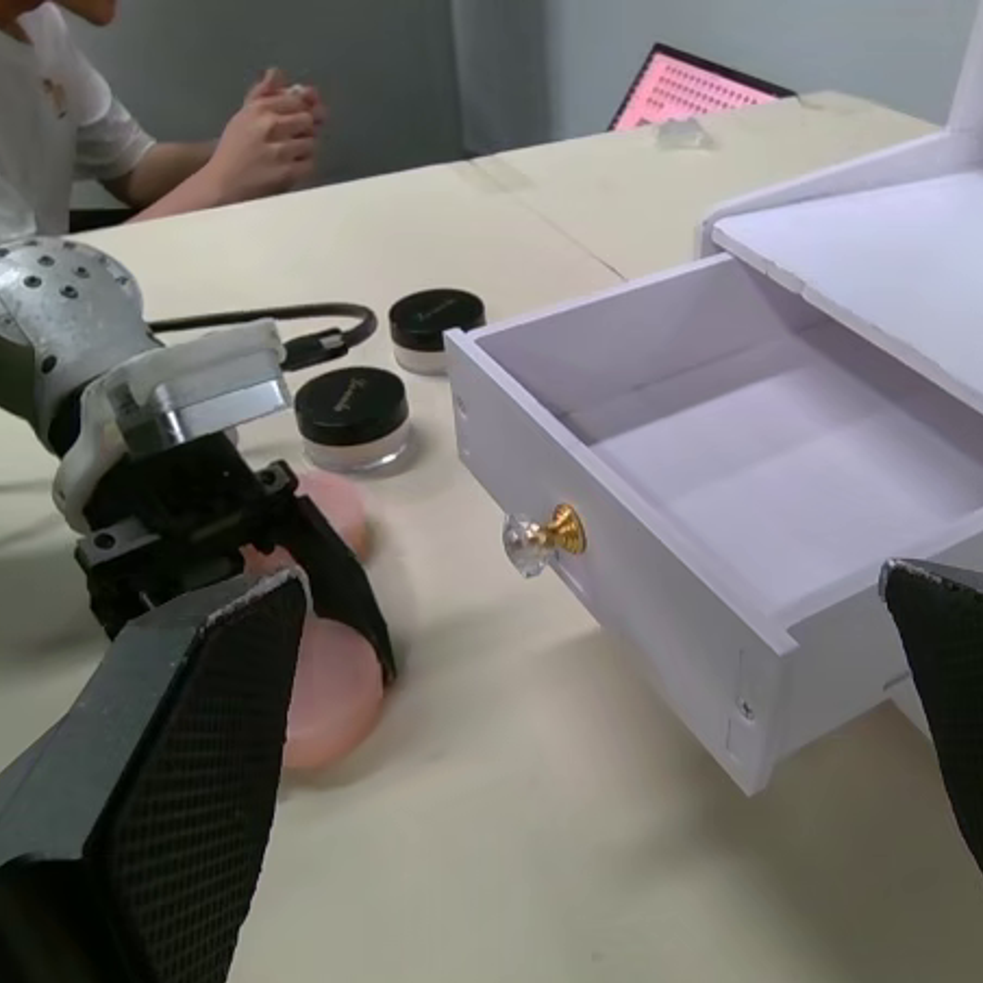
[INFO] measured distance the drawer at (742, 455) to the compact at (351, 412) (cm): 19.4
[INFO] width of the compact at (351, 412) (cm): 4.9
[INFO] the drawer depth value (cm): 25.9
